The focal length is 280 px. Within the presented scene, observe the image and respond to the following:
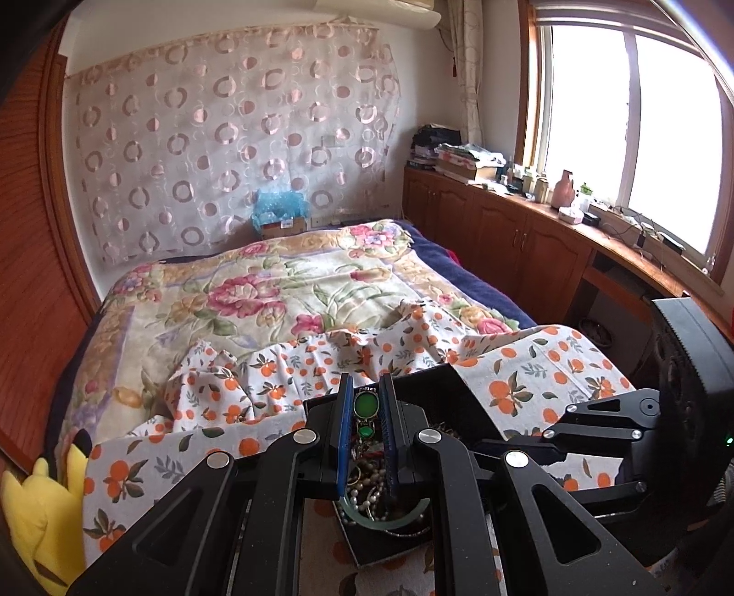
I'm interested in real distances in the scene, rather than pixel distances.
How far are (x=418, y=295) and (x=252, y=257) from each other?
2.312ft

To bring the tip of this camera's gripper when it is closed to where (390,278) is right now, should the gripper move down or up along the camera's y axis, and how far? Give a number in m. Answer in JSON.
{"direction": "up", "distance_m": 0.155}

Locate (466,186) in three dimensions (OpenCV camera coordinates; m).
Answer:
(0.605, -0.758, 1.517)

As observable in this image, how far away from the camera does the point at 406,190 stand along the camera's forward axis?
6.751 ft

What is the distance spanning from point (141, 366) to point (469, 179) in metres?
1.818

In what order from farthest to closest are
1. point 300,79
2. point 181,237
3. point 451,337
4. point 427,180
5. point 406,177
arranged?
point 406,177
point 427,180
point 181,237
point 300,79
point 451,337

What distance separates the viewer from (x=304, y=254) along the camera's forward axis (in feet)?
3.788

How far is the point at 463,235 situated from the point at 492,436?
1673 millimetres

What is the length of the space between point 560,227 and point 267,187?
5.746ft

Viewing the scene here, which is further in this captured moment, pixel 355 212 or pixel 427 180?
pixel 355 212

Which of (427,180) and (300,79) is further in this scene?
(427,180)

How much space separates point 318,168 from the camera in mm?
1742

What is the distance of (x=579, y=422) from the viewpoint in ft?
0.444

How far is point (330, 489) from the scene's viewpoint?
66 mm

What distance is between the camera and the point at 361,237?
128.7 centimetres

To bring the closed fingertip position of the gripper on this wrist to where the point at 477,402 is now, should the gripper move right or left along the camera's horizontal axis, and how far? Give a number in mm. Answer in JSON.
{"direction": "right", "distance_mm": 87}

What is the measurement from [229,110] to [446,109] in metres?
1.608

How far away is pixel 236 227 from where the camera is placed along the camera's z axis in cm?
172.1

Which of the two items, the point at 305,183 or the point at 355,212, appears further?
the point at 355,212

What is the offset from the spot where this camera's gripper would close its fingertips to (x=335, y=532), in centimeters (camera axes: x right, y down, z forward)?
(-2.3, 13.2, 3.4)

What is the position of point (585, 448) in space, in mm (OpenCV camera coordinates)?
(133, 83, 117)

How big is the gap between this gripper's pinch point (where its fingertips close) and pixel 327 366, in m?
0.539

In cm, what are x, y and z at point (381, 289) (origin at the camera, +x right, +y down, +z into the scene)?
(5.3, -7.8, 95.7)

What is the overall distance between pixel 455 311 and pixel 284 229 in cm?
122.0

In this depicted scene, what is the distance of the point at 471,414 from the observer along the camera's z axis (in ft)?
0.677

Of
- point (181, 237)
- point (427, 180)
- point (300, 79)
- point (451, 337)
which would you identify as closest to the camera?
point (451, 337)

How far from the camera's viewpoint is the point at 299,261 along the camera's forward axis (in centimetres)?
110.8
